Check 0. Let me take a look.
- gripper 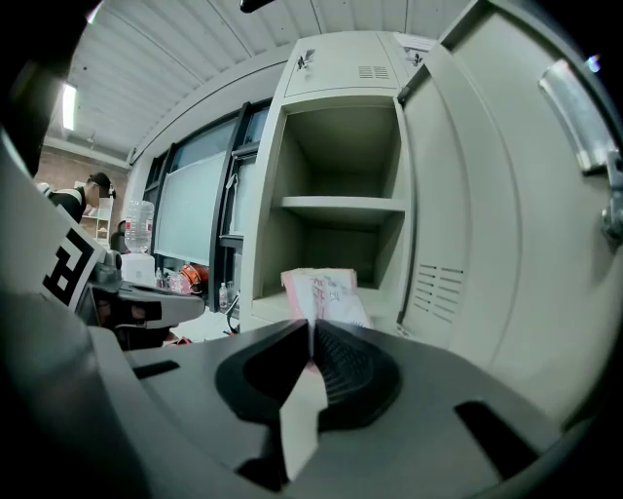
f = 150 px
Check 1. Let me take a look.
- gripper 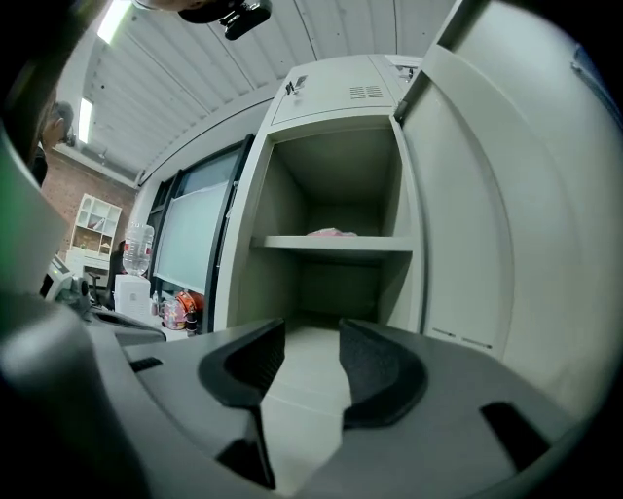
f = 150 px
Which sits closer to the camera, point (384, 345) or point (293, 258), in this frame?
point (384, 345)
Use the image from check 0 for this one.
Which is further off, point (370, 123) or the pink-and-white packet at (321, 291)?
point (370, 123)
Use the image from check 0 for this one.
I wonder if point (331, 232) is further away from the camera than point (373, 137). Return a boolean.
True
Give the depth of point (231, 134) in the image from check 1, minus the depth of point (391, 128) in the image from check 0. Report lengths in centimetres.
110
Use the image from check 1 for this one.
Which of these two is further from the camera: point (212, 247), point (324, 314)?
point (212, 247)
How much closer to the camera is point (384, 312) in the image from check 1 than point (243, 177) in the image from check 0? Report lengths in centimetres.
85
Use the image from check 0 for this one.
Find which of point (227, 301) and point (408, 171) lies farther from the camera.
point (227, 301)
